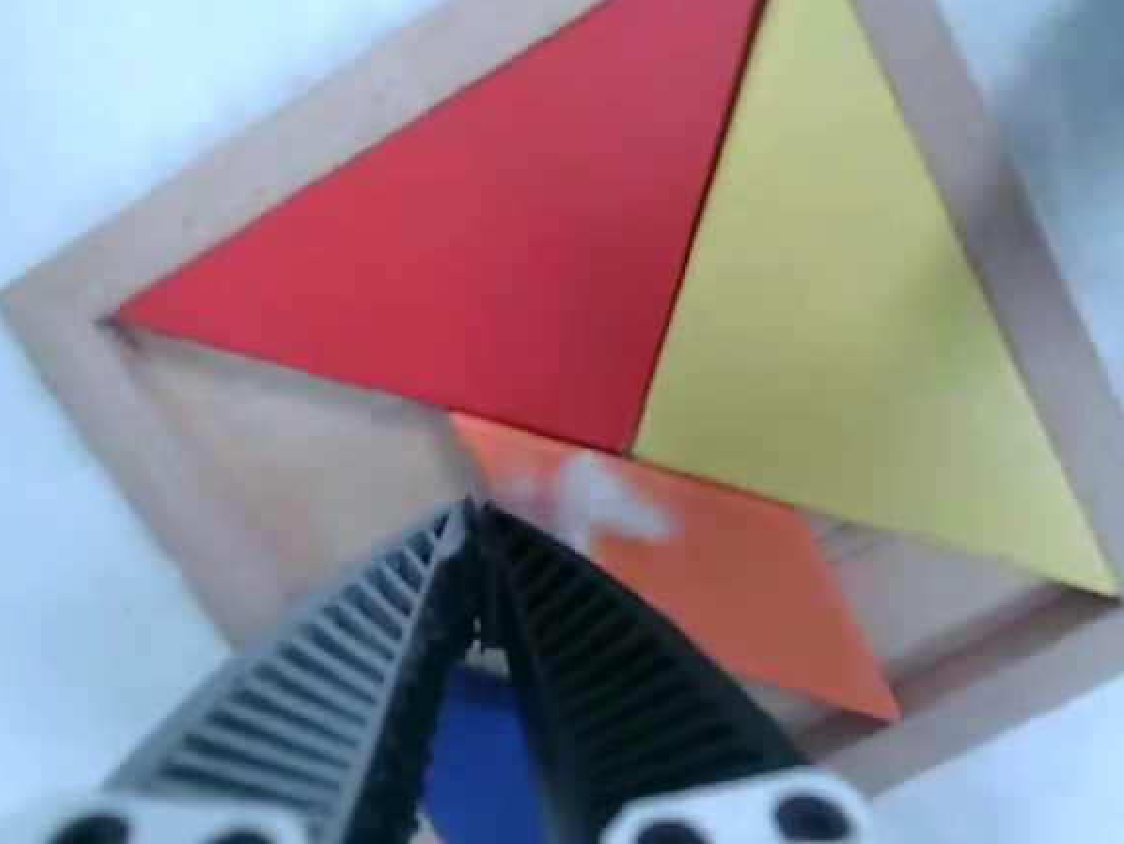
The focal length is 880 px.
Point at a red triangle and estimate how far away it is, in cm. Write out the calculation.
Pixel: (485, 263)
Opposite edges: (444, 104), (639, 417)
Apparent size = √((639 − 444)² + (417 − 104)²) = 369 px
Actual size ≈ 4.9 cm
Distance from the camera = focal length × actual size / apparent size = 880 × 4.9 / 369 = 11.7 cm
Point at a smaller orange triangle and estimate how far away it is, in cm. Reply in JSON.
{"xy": [726, 560], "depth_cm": 12.6}
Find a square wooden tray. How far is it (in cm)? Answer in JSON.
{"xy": [267, 475], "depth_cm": 12.8}
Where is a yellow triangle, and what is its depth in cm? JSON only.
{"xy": [834, 377], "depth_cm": 12.1}
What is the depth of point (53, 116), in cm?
12.0
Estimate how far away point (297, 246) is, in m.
0.12
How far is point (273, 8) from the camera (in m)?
0.12
